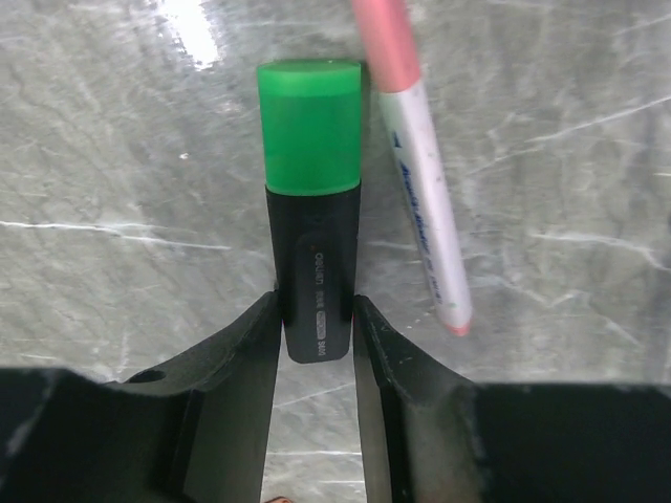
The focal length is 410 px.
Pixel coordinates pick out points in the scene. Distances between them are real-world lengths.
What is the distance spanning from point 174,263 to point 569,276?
144mm

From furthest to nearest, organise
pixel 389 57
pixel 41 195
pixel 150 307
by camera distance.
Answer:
pixel 150 307
pixel 41 195
pixel 389 57

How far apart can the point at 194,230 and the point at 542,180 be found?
0.375ft

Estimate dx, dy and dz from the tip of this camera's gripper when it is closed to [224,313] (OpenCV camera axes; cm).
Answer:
(-3.6, 0.5, 1.0)

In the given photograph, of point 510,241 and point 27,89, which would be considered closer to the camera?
point 27,89

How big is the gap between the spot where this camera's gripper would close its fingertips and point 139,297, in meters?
0.067

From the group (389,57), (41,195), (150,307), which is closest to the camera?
(389,57)

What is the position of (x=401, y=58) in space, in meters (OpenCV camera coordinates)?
(0.017, -0.049, 0.102)

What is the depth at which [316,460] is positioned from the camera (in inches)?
8.58

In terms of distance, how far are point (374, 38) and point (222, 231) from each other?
75 mm

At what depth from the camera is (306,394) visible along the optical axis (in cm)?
18.7

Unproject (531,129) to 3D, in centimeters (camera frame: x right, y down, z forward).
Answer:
(5.8, -3.7, 12.0)

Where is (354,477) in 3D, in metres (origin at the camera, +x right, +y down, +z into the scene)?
(0.012, 0.125, 0.228)

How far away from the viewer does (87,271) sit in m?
0.147

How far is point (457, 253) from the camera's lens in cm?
13.6

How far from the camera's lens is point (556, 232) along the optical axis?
140mm

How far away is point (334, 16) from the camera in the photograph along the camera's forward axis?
10.3cm

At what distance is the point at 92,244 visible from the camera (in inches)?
5.53

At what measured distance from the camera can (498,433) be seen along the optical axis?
0.104 ft

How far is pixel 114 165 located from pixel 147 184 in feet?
0.035

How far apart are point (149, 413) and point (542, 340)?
0.540ft

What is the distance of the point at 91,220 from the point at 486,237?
13.3cm

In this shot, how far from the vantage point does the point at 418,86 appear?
0.349 ft

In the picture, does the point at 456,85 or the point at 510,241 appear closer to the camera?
the point at 456,85

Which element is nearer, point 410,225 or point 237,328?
point 237,328

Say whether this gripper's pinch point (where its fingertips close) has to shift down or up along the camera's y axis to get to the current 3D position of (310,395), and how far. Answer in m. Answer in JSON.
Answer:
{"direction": "down", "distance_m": 0.047}

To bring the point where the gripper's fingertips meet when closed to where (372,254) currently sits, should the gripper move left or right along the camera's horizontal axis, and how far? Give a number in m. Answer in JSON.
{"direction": "right", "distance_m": 0.019}
